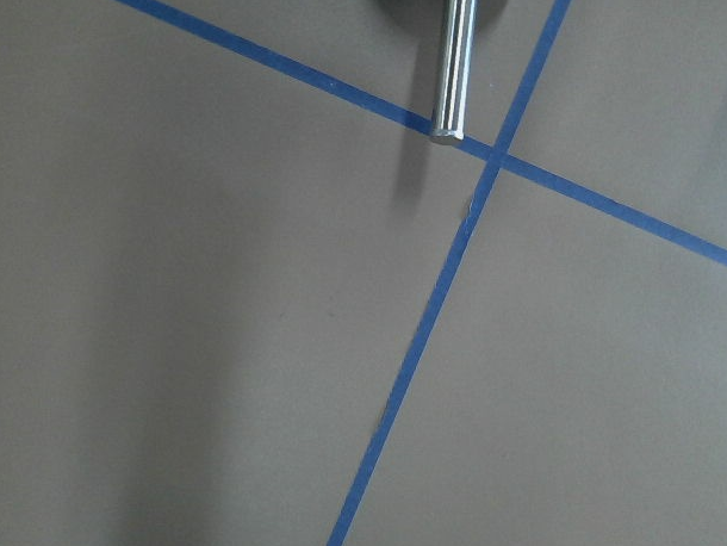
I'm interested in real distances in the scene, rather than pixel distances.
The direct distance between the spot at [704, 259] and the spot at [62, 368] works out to 43.9 cm.
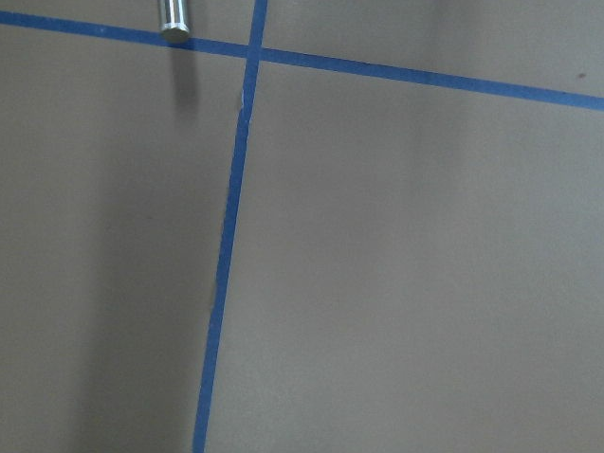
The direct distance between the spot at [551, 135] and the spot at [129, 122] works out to 33.2 cm.
